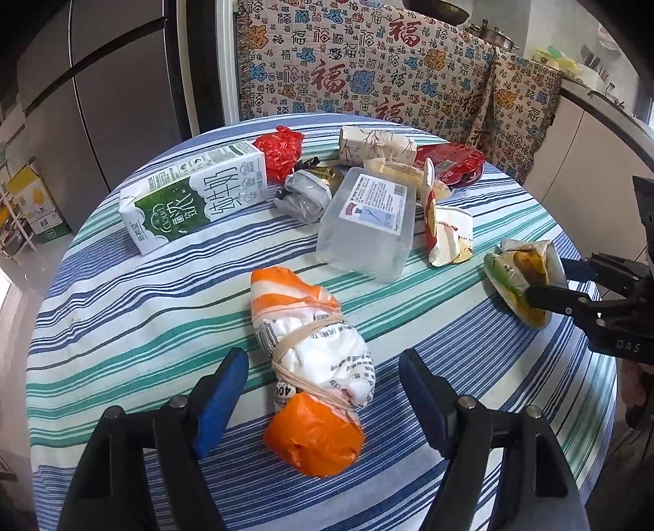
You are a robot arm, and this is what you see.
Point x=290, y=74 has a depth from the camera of 597 mm.
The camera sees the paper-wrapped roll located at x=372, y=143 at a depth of 221 mm.
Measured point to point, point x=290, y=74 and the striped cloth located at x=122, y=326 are 827 mm apart.
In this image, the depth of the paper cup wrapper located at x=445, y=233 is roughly 183 mm.
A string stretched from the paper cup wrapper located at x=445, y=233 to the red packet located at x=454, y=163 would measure 98 mm.
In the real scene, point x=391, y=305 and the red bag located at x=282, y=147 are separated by 178 mm, point to point.
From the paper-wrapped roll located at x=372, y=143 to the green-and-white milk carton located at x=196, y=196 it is 171 mm.
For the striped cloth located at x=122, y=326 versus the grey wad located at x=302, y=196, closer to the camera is the striped cloth.
